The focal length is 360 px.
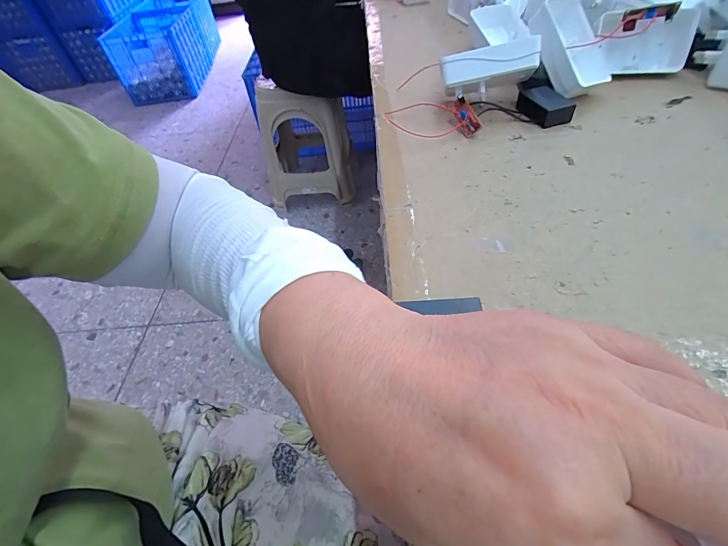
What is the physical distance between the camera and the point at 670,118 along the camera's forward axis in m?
0.33

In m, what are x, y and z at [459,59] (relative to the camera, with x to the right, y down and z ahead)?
(0.089, -0.200, 0.333)

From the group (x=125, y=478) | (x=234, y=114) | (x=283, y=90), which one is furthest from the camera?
(x=234, y=114)

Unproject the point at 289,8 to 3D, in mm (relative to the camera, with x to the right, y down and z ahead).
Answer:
(-200, -715, 962)

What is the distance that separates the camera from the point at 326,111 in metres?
1.25

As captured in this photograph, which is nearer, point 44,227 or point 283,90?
point 44,227

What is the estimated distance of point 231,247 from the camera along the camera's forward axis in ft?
0.61

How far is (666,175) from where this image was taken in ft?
0.89

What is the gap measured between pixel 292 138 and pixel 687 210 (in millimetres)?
1709

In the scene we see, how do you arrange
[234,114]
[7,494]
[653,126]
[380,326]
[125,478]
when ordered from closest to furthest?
1. [380,326]
2. [7,494]
3. [125,478]
4. [653,126]
5. [234,114]

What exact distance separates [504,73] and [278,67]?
3.343 feet

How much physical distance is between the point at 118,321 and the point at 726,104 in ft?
4.97

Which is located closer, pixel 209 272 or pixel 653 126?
pixel 209 272

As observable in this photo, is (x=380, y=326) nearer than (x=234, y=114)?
Yes

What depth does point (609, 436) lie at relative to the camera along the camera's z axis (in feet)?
0.24

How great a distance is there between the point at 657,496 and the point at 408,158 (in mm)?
287

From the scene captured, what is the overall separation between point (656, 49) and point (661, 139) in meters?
0.16

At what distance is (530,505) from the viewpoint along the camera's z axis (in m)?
0.07

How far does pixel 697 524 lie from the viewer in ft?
0.23

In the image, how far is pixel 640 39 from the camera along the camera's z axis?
0.37 meters

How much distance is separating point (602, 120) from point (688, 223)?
153 mm

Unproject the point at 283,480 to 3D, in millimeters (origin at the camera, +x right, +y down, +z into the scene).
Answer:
(-70, 180, 309)

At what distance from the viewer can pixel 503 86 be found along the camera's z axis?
388 mm
